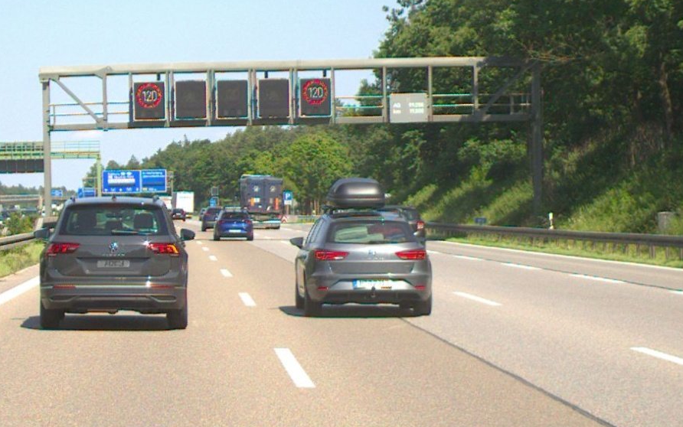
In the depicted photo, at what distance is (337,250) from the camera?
34174mm

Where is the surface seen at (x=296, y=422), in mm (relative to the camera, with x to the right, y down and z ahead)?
(-316, 1465, 18544)

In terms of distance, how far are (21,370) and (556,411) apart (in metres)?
6.39

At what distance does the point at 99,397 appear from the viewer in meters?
20.7

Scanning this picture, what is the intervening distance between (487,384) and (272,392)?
6.85 ft

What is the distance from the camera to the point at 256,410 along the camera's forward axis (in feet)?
63.6

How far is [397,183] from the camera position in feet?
114

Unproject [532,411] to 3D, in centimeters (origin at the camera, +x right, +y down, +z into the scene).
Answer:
(140, 144, 1934)

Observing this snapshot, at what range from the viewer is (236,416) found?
18.9 meters

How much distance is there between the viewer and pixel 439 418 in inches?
746

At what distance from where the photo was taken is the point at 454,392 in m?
21.2

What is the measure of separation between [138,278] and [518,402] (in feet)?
32.6

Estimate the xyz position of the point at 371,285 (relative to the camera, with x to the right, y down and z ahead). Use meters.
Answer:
(0.39, 0.92, 33.93)

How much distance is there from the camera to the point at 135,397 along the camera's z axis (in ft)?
68.0

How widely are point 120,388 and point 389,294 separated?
40.6 ft

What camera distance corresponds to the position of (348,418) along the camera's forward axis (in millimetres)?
18938
